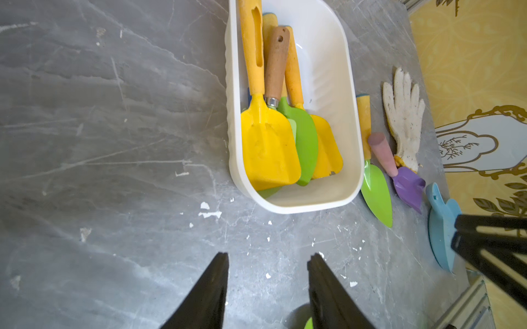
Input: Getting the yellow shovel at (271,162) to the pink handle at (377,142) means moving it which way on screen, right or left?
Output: Right.
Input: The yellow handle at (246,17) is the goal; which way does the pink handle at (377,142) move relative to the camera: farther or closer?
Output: Closer.
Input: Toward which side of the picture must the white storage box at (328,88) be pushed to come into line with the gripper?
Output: Left.
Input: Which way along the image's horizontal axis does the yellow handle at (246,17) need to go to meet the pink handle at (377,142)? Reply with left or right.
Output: Right.
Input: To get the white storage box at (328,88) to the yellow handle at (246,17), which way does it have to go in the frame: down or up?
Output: Up.
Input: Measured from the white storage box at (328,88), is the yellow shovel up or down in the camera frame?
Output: Down.
